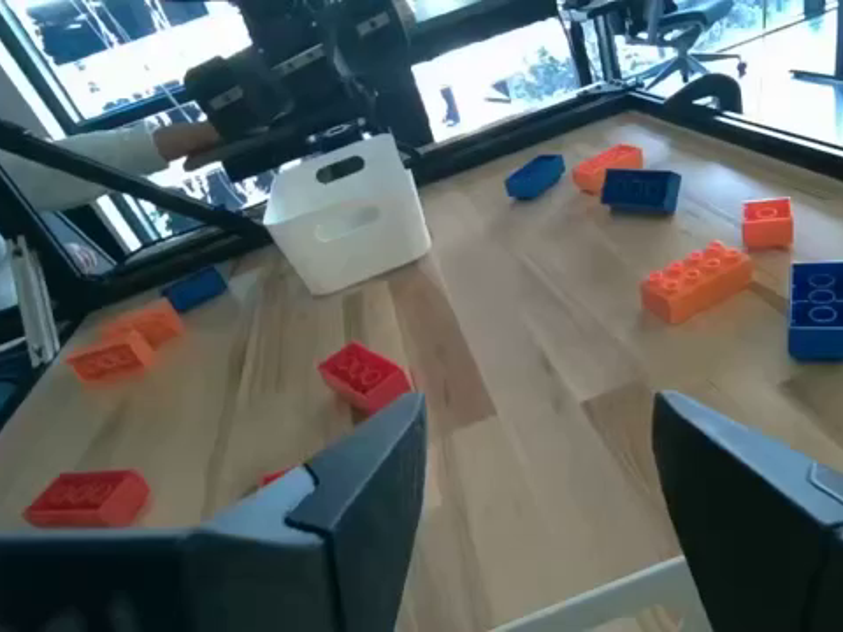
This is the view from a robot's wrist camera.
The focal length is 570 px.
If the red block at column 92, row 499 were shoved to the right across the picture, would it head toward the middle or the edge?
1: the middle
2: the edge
1
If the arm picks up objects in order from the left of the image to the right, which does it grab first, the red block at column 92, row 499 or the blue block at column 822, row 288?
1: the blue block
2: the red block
2
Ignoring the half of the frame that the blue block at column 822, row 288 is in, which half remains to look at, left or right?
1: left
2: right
1
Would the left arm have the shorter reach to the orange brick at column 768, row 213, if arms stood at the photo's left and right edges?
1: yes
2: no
2
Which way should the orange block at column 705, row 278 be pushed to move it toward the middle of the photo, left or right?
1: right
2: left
2
